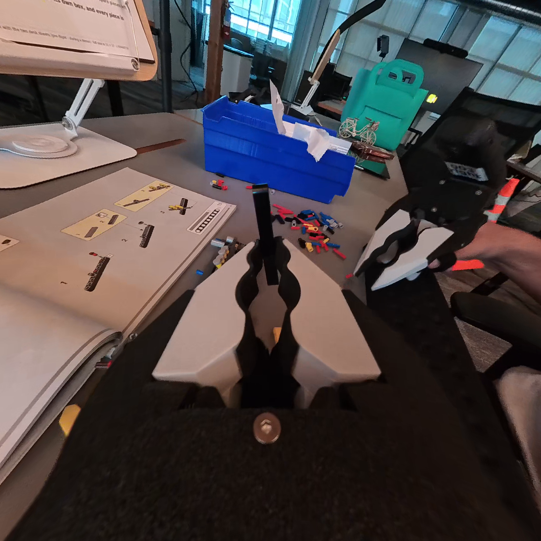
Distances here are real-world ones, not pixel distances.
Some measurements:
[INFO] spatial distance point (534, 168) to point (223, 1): 646.8 centimetres
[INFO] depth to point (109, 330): 16.5 centimetres
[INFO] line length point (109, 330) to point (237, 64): 556.0 centimetres
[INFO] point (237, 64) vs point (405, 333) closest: point (405, 333)
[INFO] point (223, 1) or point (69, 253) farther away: point (223, 1)
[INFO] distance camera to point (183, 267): 25.2 centimetres
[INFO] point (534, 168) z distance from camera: 467.3 centimetres
